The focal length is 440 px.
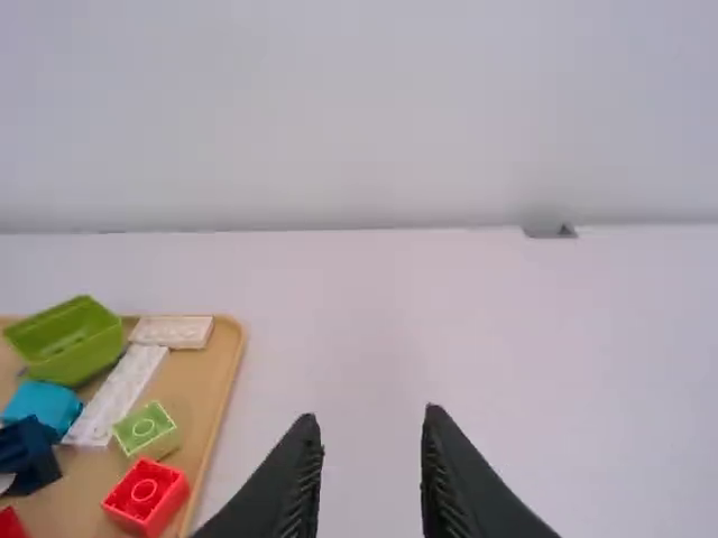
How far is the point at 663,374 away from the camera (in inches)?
14.11

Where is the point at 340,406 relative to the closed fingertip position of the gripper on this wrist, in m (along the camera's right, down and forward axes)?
(-0.022, 0.066, 0.237)

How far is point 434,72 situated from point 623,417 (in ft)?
1.300

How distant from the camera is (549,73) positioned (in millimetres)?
502

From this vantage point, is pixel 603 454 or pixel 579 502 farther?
pixel 603 454

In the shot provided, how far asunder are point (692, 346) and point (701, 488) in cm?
15.0

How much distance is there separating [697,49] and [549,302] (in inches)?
13.56

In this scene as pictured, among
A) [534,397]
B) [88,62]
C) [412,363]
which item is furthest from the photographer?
[88,62]

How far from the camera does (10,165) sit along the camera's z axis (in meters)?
0.536

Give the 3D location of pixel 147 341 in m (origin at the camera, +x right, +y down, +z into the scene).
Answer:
(-0.187, 0.057, 0.368)

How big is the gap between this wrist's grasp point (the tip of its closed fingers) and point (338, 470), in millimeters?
217

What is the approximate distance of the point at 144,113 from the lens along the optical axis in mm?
510

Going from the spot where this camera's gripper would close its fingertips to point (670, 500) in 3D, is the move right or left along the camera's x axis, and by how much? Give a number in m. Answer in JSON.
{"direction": "right", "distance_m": 0.188}

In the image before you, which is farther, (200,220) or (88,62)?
(200,220)

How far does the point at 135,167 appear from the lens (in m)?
0.544

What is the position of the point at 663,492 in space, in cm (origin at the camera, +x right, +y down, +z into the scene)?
(18.7, 14.0, 27.6)

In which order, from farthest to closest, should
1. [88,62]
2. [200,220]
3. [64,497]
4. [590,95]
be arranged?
[200,220] → [590,95] → [88,62] → [64,497]

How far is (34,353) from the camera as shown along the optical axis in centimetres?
33.2

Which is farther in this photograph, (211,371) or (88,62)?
(88,62)

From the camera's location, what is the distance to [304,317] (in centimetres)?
41.9

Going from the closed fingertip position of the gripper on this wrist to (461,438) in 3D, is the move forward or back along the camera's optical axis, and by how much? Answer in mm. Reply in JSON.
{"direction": "back", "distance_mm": 18}

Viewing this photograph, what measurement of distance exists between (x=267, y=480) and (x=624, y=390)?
14.18 inches

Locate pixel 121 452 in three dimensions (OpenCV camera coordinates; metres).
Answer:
(-0.166, 0.120, 0.291)

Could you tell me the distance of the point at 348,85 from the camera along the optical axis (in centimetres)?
50.3

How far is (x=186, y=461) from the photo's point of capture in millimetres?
287

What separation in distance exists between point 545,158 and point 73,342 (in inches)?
21.56

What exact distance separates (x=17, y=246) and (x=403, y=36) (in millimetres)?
523
